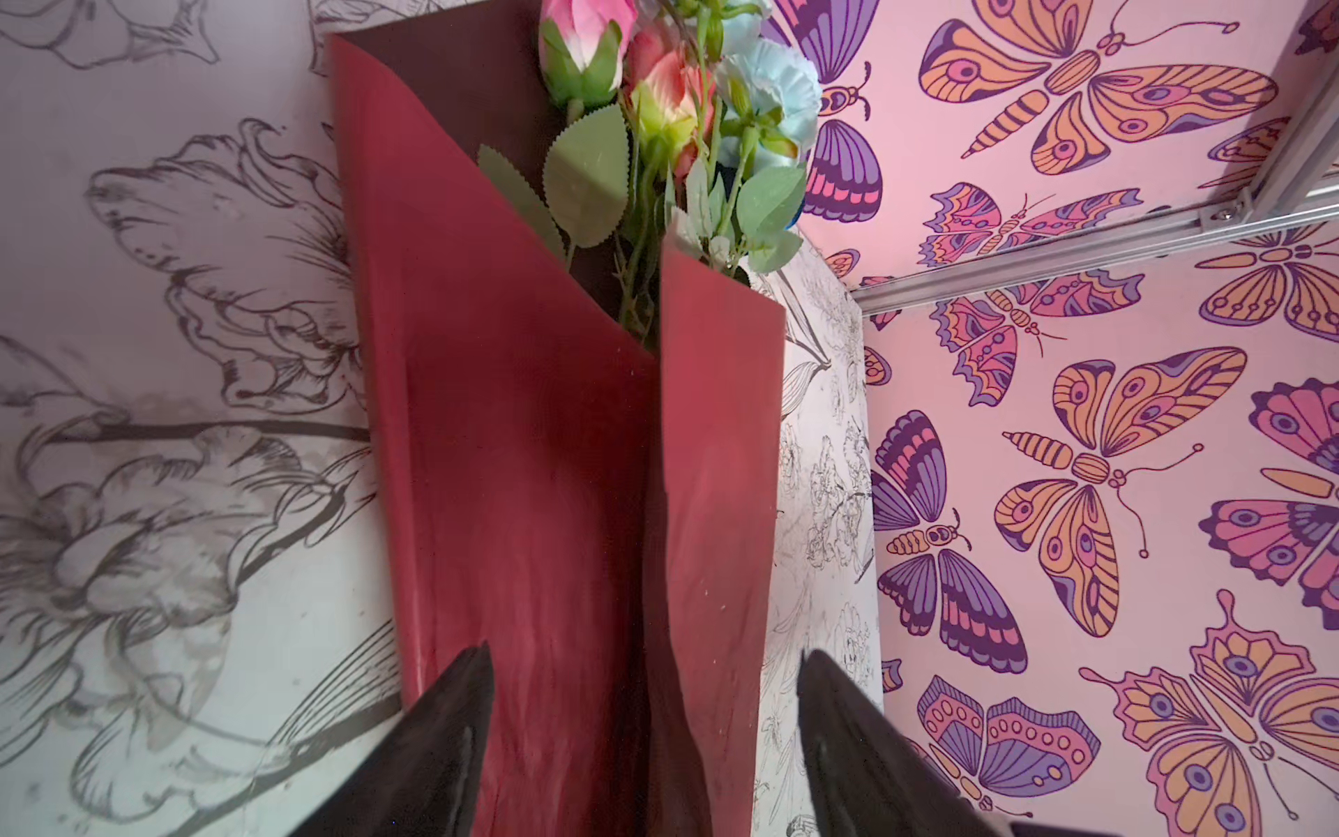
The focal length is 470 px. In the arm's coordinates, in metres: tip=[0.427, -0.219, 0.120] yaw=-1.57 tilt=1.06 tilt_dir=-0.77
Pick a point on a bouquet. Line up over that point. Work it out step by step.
Bouquet: at (690, 102)
Spot straight below the gripper: (639, 680)
Gap right in the image ~ 0.116 m
Gap up in the image ~ 0.246 m
Image right, in the arm's axes = (cos(yaw), sin(yaw)) = (cos(-1.57), sin(-1.57)) = (0.001, -1.000)
Image up, in the arm's axes = (-sin(yaw), cos(yaw)) = (1.000, 0.001)
Move = gap right * image right + gap up * image up = 0.116 * (0.001, -1.000) + 0.246 * (1.000, 0.001) = (0.246, -0.116) m
New position = tip + move = (0.427, -0.219) + (0.246, -0.116) = (0.673, -0.335) m
Distance to move = sqrt(0.246**2 + (-0.116)**2) = 0.272 m
Already lined up (within 0.02 m)? 0.272 >= 0.02, so no
